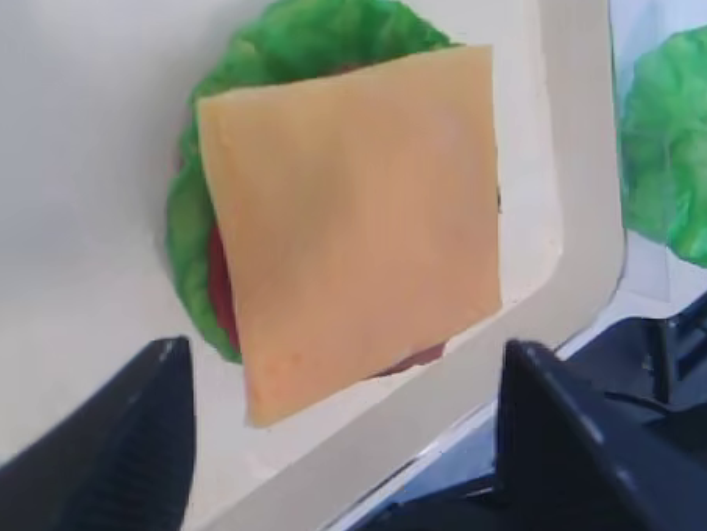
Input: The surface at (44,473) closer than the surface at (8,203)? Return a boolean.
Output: True
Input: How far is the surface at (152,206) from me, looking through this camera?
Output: 21.5 cm.
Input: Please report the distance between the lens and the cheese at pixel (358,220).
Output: 20.1 cm.
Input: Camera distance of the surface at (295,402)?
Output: 20.6 cm.
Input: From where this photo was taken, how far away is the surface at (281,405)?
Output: 20.4 cm.
